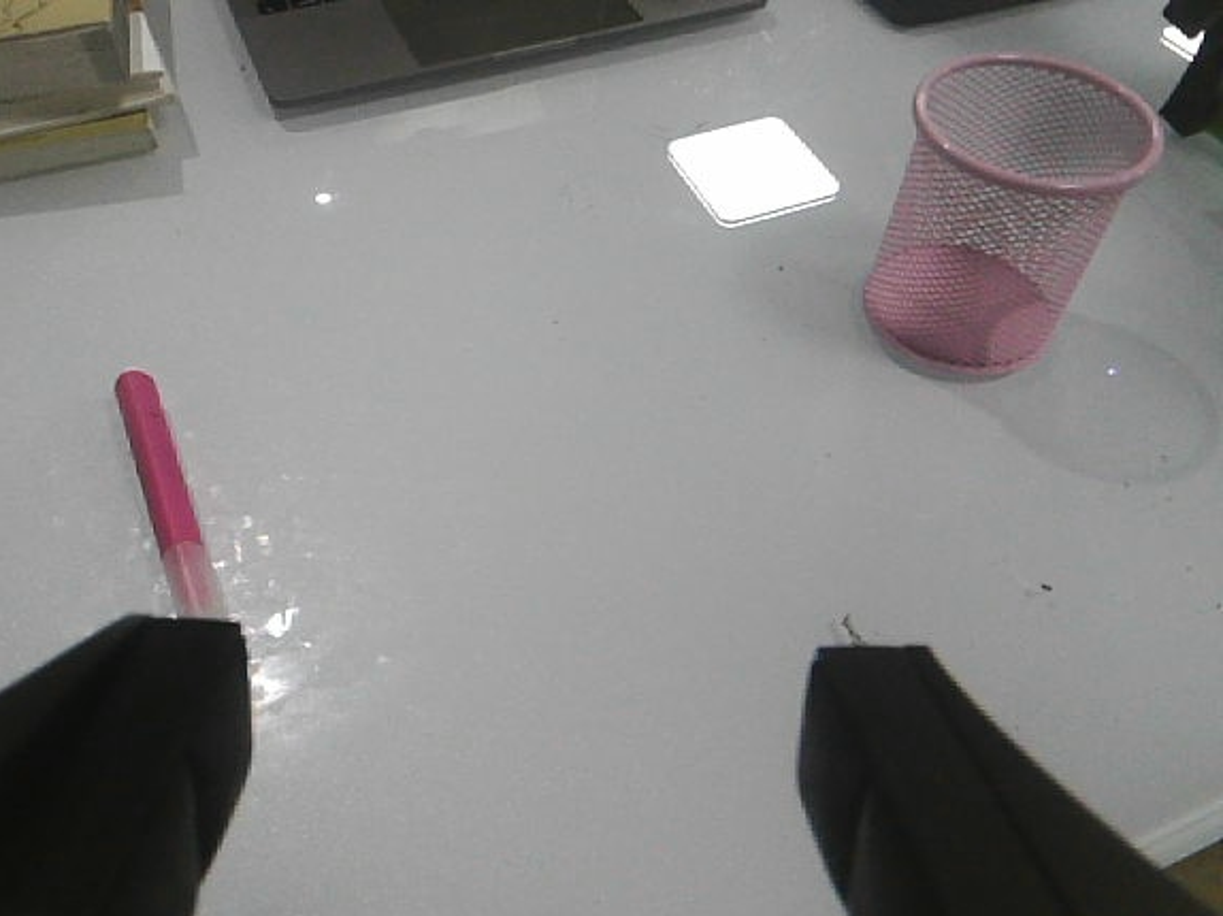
To fit around the pink holder, the fingers should spread 79 mm.
The magenta-pink marker located at (165, 486) and the pink holder located at (1010, 209) are 325 mm apart.
